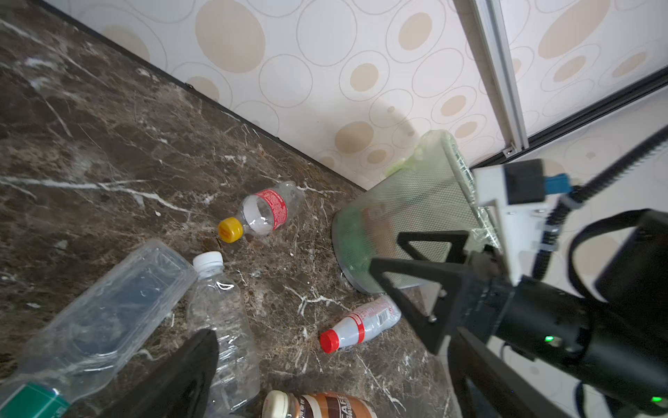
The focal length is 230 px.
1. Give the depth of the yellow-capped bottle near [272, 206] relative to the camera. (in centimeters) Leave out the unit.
34.6
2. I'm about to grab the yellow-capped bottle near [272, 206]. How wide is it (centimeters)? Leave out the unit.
6.0
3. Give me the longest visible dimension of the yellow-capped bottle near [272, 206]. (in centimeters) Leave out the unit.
14.6
